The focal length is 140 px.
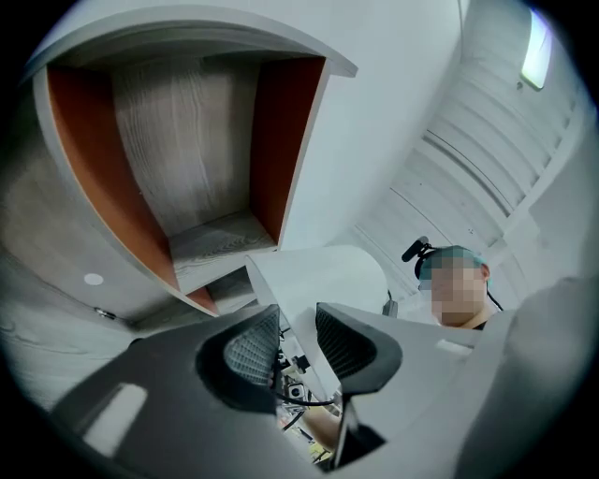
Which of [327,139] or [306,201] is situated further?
[306,201]

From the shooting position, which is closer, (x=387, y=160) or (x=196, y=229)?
(x=196, y=229)

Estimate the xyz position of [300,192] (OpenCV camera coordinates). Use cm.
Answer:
(0.6, -15.9, 47.5)

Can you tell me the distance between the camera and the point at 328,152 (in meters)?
0.405

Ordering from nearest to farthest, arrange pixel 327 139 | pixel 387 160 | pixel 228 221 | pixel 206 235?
pixel 206 235 → pixel 228 221 → pixel 327 139 → pixel 387 160

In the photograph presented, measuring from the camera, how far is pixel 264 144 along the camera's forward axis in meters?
0.192

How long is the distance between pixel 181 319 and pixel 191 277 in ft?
1.104

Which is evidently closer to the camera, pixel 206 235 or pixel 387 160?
pixel 206 235

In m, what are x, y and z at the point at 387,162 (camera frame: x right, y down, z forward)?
(0.600, -0.513, 0.796)

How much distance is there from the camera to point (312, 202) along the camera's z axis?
1.897ft

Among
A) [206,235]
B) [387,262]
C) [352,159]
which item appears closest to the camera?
[206,235]

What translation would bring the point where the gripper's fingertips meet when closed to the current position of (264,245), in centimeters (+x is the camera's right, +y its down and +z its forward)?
(-7.8, -3.8, 17.1)

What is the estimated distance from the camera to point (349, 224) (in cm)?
125.0

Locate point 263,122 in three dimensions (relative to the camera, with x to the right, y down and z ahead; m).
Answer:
(-0.053, -0.174, 0.173)

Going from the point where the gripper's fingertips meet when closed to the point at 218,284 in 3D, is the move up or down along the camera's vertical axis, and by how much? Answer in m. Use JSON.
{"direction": "down", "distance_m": 0.123}

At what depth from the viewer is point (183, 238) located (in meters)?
0.247

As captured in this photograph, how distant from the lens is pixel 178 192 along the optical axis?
0.194 m

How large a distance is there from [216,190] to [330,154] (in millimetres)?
362

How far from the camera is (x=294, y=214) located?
0.556 meters

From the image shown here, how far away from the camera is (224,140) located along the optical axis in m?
0.188

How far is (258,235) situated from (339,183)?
0.473m

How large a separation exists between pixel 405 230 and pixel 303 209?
57.31 inches

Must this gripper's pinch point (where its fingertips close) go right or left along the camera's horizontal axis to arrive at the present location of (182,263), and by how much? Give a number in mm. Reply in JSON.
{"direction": "left", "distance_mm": 225}

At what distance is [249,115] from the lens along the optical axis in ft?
0.591

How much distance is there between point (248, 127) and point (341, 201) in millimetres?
653

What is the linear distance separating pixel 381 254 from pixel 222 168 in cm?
201.6

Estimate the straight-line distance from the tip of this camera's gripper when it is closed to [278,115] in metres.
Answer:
0.217
